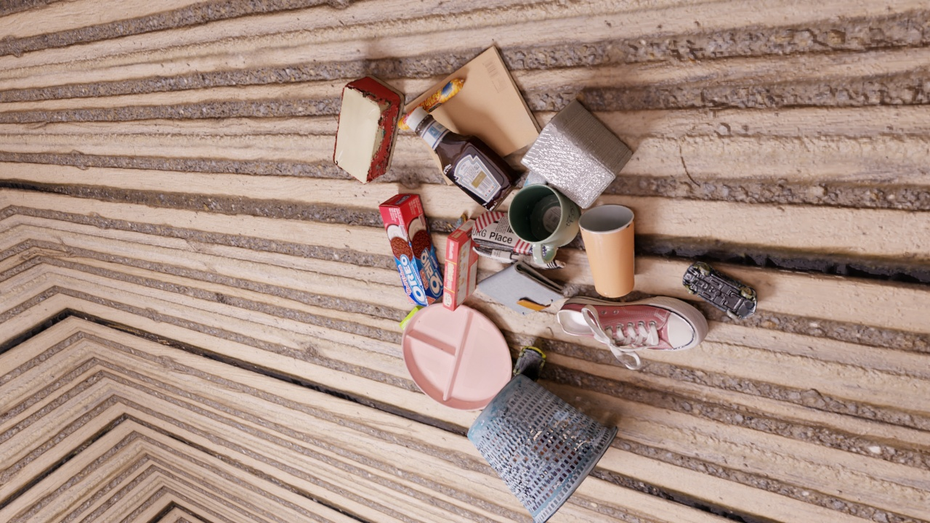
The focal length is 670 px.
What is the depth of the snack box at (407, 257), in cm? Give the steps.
Endpoints: (396, 194), (430, 304)
Real size ≈ 21.0 cm
Size in pixels = √((430 - 396)² + (304 - 194)²) = 115 px
Depth = focal length × real size / size in pixels = 670 × 21.0 / 115 = 122.3 cm
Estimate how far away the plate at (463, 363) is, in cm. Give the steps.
Endpoints: (403, 355), (511, 356)
Real size ≈ 20.8 cm
Size in pixels = √((511 - 403)² + (356 - 355)²) = 108 px
Depth = focal length × real size / size in pixels = 670 × 20.8 / 108 = 129.0 cm
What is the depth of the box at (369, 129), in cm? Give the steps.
Endpoints: (379, 79), (357, 180)
Real size ≈ 17.5 cm
Size in pixels = √((379 - 357)² + (180 - 79)²) = 103 px
Depth = focal length × real size / size in pixels = 670 × 17.5 / 103 = 113.8 cm
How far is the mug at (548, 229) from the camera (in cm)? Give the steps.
Endpoints: (518, 191), (567, 244)
Real size ≈ 10.5 cm
Size in pixels = √((567 - 518)² + (244 - 191)²) = 72 px
Depth = focal length × real size / size in pixels = 670 × 10.5 / 72 = 97.7 cm
